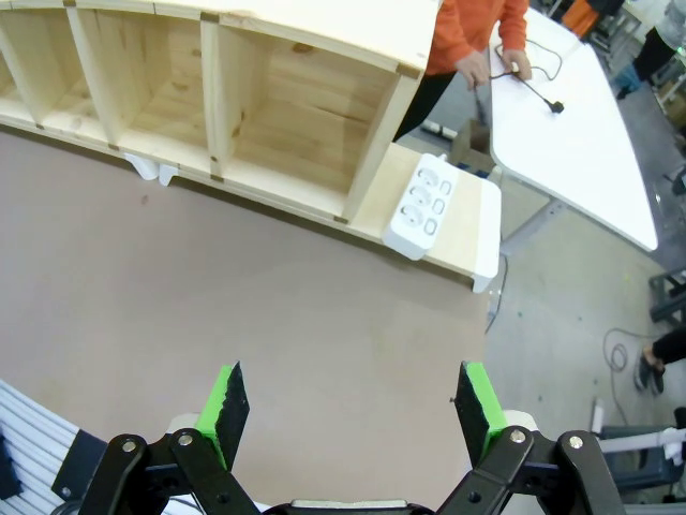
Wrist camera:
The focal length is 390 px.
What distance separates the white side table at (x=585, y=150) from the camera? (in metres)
~0.925 m
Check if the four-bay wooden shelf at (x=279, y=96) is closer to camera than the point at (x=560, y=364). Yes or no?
yes
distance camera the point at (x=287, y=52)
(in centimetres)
~51.3 cm
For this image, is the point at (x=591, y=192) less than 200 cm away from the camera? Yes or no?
yes
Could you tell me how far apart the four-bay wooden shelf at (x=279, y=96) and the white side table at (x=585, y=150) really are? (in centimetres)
~86.6 cm
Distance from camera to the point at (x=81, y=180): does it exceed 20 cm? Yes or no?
yes
